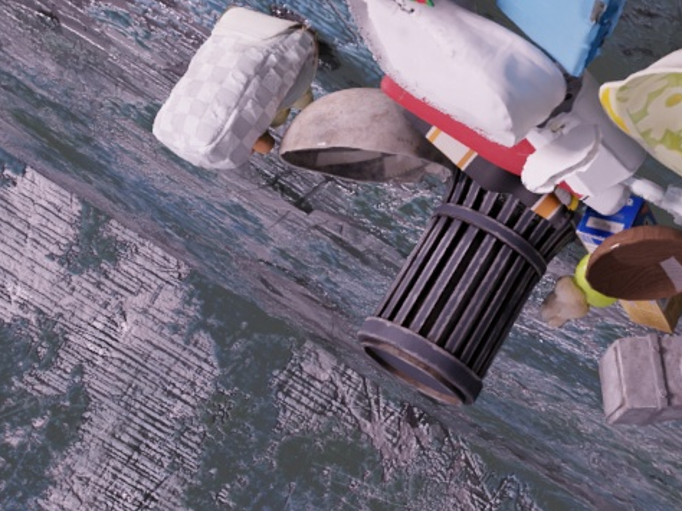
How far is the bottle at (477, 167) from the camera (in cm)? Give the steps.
Edge pixels: (403, 108), (575, 194)
True size parallel to the image plane ≈ 17.8 cm
Apparent size = √((575 − 403)² + (194 − 108)²) = 192 px
Focal length ≈ 1320 px
Distance = focal length × true size ÷ apparent size = 1320 × 17.8 ÷ 192 = 122.4 cm
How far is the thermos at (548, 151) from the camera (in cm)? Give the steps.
Edge pixels: (381, 81), (645, 159)
True size parallel to the image plane ≈ 24.2 cm
Apparent size = √((645 − 381)² + (159 − 81)²) = 275 px
Distance = focal length × true size ÷ apparent size = 1320 × 24.2 ÷ 275 = 116.2 cm
